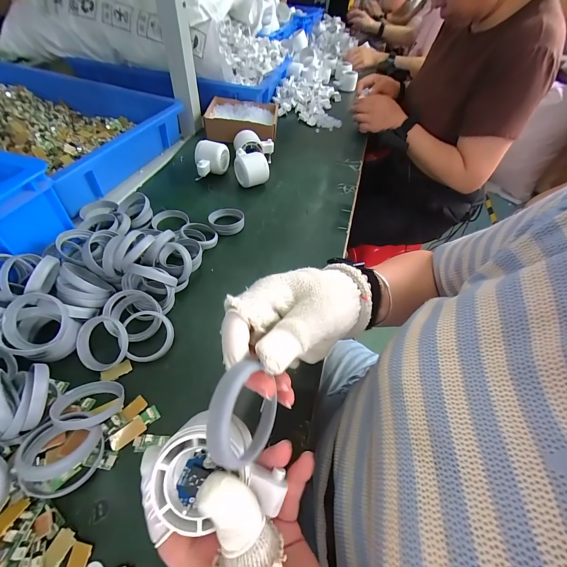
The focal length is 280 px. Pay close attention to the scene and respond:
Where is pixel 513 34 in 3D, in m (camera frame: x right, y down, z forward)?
(0.483, -0.522, 0.579)

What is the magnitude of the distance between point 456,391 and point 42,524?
33.2 cm

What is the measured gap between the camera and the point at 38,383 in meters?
0.27

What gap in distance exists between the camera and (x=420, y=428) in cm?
18.1

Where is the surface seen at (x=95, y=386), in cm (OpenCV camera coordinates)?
(-20.3, 11.1, 29.7)

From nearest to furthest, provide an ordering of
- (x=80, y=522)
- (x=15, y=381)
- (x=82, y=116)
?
1. (x=80, y=522)
2. (x=15, y=381)
3. (x=82, y=116)

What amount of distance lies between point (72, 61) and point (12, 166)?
728 mm

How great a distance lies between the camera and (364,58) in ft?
3.90

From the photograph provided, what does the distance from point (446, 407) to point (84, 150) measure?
669 millimetres

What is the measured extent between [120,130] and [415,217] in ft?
2.77

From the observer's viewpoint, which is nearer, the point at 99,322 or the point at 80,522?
the point at 80,522

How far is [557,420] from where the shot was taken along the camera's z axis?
142 mm

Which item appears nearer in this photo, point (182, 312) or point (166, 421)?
point (166, 421)

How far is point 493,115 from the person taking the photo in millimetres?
610

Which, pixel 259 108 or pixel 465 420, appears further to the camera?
pixel 259 108

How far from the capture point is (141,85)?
806mm

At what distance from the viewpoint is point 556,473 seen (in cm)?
13.1

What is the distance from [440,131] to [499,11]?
0.26 m

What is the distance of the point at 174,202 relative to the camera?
0.51 meters

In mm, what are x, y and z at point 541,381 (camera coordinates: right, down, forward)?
(145, 55, 155)

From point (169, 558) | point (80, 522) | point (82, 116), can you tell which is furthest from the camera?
point (82, 116)

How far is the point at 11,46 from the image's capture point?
0.82 meters

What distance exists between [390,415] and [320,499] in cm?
17.3
